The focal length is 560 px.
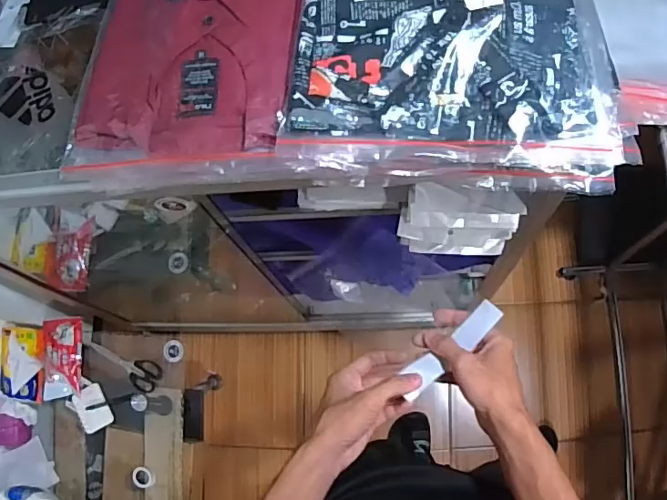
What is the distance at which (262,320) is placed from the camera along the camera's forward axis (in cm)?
155.0

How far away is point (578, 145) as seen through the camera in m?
0.455

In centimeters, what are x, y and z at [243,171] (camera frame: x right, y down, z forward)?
(-8.1, -7.0, 49.9)

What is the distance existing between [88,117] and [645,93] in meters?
0.721

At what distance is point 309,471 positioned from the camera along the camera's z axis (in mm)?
504

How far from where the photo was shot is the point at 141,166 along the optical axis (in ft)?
1.653

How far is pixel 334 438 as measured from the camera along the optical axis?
0.517 meters

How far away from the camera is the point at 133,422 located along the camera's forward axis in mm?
1344

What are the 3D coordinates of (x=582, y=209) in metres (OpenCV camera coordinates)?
(0.717, -0.113, 1.505)

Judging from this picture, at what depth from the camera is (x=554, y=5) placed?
1.521ft

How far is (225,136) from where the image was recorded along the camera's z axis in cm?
49.2

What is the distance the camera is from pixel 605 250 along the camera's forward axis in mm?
1468

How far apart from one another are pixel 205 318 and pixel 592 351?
3.643ft

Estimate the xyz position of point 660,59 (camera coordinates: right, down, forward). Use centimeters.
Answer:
(49.8, -29.1, 71.7)
